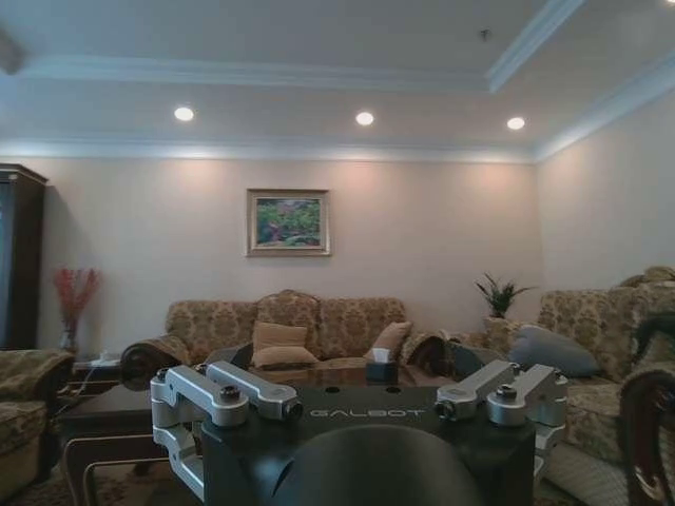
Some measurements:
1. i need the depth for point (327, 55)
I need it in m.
Estimated at 2.930m.
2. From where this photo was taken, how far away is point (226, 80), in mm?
3013mm.
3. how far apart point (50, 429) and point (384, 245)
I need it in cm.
Somewhere around 295.8cm.
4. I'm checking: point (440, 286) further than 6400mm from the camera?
No.
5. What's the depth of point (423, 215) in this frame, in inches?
Depth: 164.3in.
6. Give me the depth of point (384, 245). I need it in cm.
Somewhere near 408.0cm.
